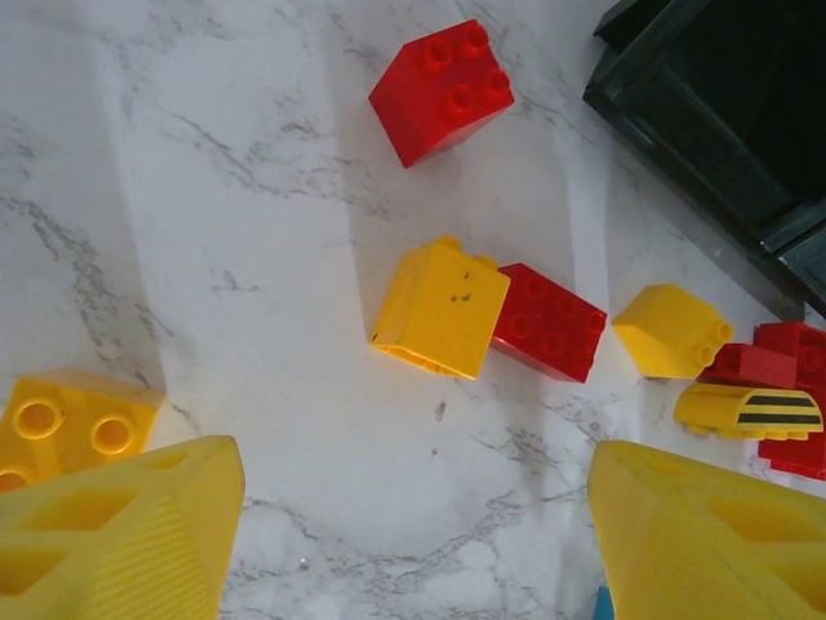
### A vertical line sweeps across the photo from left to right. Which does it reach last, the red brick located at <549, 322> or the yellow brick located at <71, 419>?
the red brick

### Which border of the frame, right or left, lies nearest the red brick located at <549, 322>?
right

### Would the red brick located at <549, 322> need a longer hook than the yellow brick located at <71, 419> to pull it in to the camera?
yes

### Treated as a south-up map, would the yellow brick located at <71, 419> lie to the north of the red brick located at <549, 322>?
yes

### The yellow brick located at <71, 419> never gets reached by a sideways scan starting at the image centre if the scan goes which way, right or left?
right

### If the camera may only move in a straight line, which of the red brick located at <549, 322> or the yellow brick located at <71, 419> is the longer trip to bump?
the red brick

